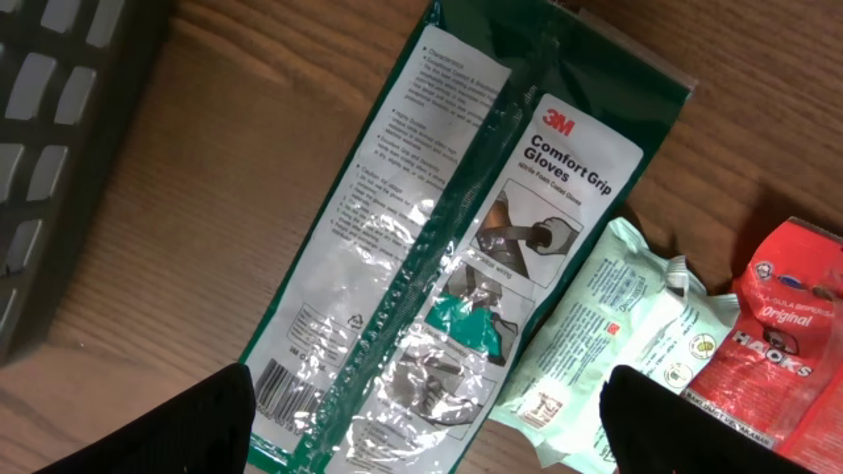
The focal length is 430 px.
Input: Robot self-check: advance 1.5 inches in gripper direction; still short of the red pouch at (765, 377)? True or false?
Output: True.
Input: Left or right: where is the red pouch at (765, 377) relative to the jaws?
Output: Right.
